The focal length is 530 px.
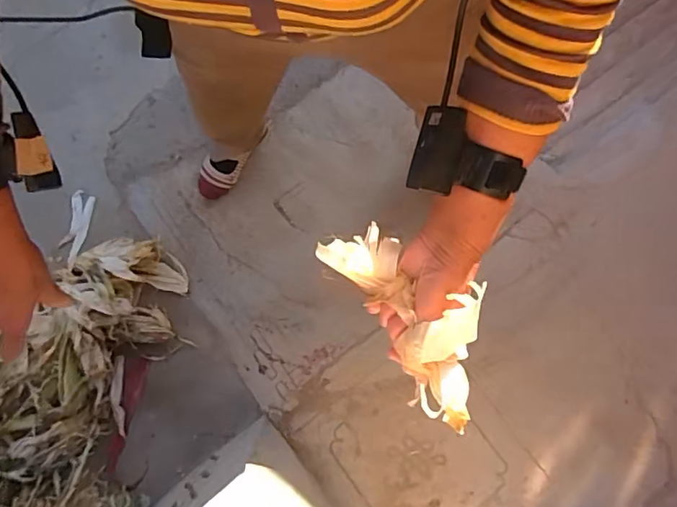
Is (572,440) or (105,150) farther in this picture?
(105,150)

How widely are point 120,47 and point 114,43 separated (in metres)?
0.014

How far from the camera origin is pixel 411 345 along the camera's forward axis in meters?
0.469

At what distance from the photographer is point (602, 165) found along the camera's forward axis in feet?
4.292

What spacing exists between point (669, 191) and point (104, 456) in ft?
4.871

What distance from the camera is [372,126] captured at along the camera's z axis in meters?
1.330

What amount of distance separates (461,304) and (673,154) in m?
1.215

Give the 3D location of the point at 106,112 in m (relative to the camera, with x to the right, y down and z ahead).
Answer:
(-0.613, -0.372, 1.393)

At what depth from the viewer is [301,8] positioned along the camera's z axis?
322mm

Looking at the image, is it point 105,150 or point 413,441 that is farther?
point 105,150

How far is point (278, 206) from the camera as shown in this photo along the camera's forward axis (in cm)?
131.0

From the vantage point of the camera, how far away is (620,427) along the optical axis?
1213mm

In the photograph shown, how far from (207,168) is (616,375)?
3.592 feet

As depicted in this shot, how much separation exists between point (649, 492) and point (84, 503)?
3.944ft

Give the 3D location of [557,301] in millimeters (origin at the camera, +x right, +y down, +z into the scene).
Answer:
(521, 114, 1252)

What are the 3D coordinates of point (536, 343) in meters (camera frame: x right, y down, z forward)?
(0.465, 0.211, 1.241)

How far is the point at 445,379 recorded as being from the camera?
1.535 ft

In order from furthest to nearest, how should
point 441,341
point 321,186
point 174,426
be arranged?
point 321,186
point 174,426
point 441,341

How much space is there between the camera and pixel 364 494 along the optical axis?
1.173 m

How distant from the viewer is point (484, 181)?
0.424 meters

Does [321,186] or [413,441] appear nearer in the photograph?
[413,441]

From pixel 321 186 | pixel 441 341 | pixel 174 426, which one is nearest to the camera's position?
pixel 441 341

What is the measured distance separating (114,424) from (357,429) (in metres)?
0.548
